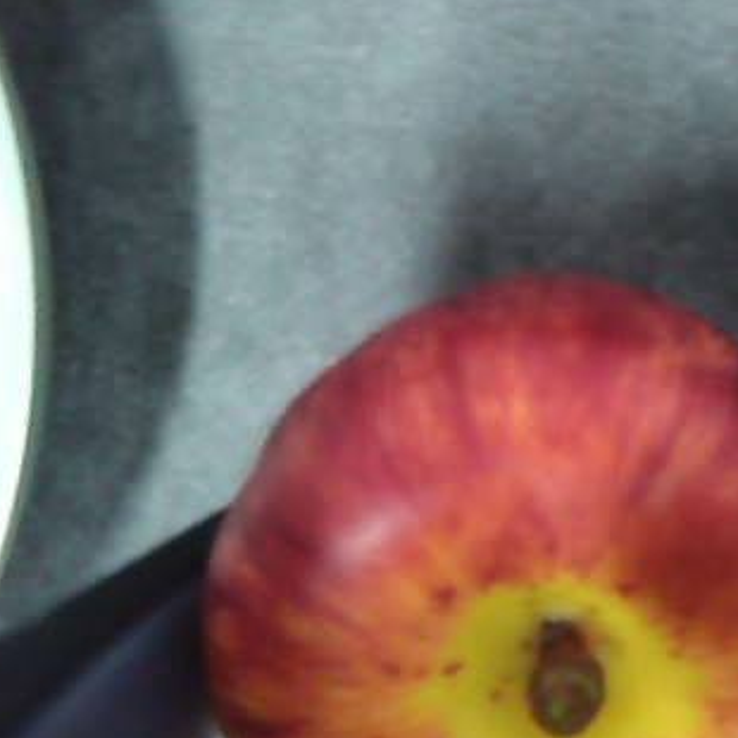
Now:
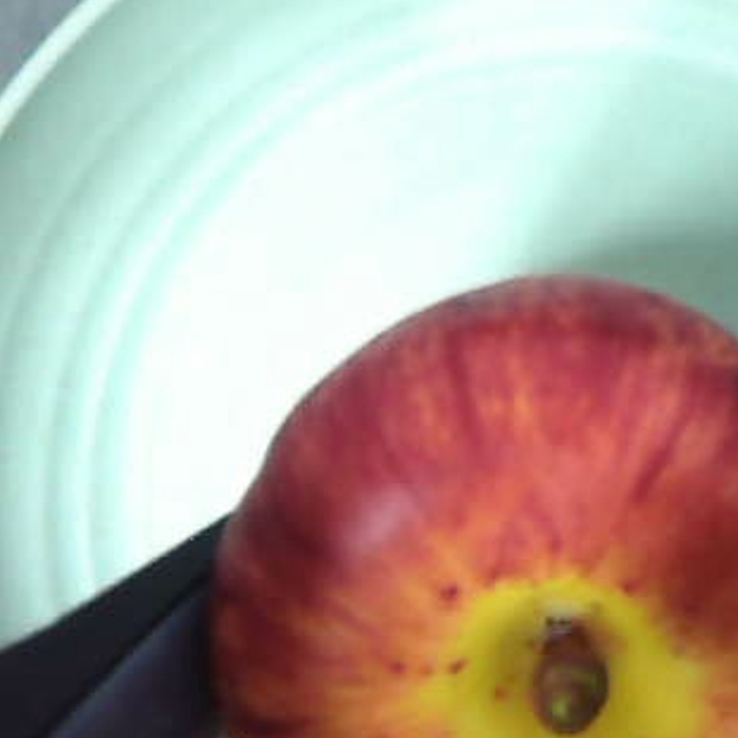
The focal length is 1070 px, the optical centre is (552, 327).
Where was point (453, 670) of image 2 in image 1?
moved
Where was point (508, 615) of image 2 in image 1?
moved
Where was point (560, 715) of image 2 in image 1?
moved
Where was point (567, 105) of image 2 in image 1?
out of view
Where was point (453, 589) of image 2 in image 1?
moved
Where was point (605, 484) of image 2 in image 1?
moved
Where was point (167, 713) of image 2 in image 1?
on the gripper
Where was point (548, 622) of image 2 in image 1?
moved
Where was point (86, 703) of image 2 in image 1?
on the gripper
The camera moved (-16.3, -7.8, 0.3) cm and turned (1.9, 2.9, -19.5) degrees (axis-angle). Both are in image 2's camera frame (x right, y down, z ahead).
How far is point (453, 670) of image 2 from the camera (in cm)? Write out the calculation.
Same point in image 1: it moved, so can't triangulate
Estimated depth ≈ 9.2 cm
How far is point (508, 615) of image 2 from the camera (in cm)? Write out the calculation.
Same point in image 1: it moved, so can't triangulate
Estimated depth ≈ 9.2 cm
